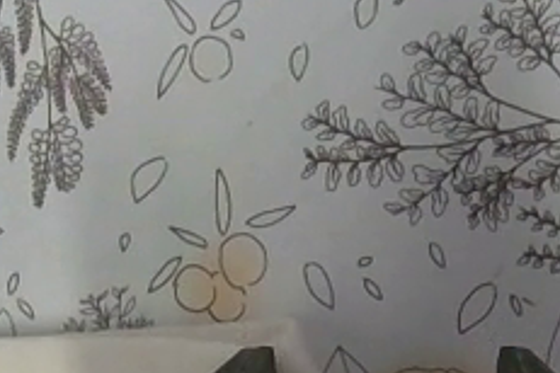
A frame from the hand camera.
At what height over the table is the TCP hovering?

approx. 18 mm

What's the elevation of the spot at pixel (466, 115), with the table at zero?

approx. 0 mm

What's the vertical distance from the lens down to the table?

approx. 167 mm

